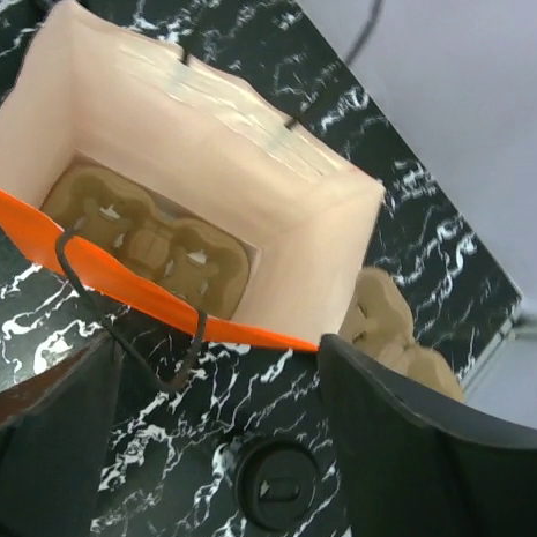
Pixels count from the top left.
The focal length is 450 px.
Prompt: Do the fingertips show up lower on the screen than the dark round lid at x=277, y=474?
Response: no

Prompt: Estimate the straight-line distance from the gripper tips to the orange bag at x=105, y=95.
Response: 23.2 cm

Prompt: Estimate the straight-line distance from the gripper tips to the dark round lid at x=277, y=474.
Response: 30.7 cm

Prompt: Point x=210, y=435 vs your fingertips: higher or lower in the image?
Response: lower

